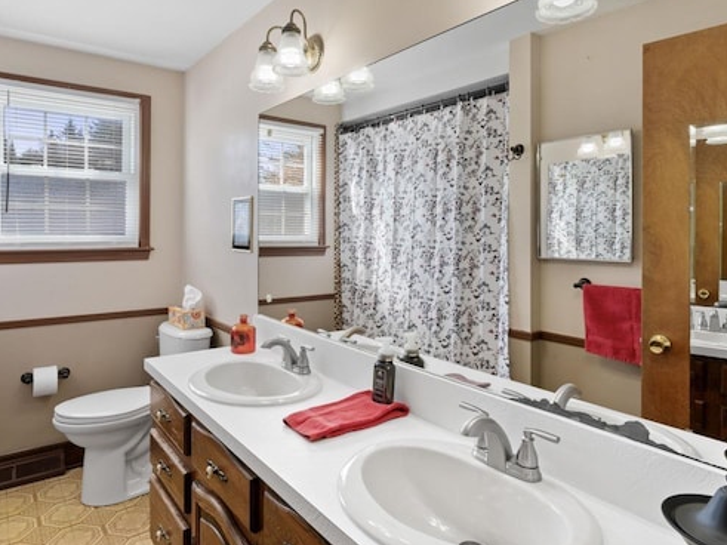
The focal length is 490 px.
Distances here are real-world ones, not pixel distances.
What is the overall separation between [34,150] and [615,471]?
3.04m

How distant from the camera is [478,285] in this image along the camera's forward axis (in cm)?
146

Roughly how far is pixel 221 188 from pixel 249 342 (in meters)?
0.98

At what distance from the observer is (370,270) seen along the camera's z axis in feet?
5.99

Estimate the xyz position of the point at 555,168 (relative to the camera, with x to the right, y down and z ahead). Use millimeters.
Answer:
(473, -258, 1251)

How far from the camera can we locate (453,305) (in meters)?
1.53

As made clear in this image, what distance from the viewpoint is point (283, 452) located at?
1179mm

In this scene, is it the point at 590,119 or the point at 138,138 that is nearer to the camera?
the point at 590,119

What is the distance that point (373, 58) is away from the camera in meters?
1.72

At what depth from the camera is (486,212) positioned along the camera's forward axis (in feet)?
4.65

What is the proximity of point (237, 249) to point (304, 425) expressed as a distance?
4.63 feet

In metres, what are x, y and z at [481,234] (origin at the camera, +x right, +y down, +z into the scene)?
(0.34, -0.11, 1.44)

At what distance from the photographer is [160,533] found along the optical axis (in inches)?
71.1

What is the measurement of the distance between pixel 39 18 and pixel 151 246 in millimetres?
1336

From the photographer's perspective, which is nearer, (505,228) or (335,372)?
(505,228)

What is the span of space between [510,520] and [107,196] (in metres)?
2.81

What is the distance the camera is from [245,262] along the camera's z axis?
247cm

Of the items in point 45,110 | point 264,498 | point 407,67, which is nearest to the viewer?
point 264,498

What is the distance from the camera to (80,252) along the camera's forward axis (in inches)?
109

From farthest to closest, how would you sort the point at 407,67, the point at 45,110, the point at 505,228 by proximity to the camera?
the point at 45,110 > the point at 407,67 > the point at 505,228

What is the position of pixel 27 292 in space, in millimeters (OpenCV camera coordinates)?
(-1895, 113, 2622)

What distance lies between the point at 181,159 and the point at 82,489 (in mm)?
2034
